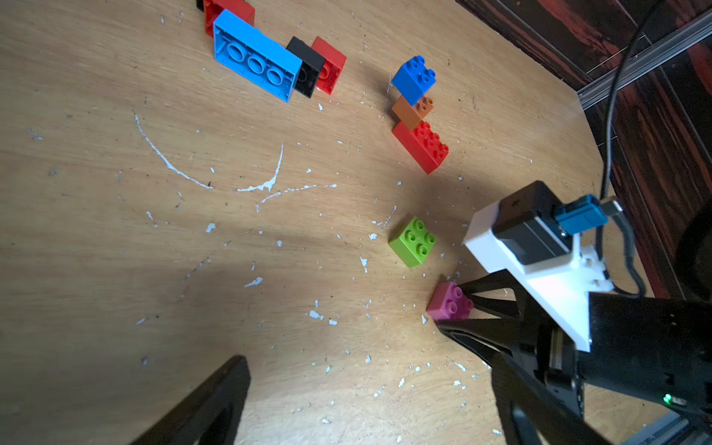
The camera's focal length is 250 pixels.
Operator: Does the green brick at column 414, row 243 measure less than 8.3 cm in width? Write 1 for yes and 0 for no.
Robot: 1
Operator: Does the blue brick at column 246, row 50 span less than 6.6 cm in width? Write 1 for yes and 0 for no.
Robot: 1
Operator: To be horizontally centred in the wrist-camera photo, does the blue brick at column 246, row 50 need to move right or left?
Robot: right
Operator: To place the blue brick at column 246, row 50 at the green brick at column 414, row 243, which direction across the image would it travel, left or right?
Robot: right
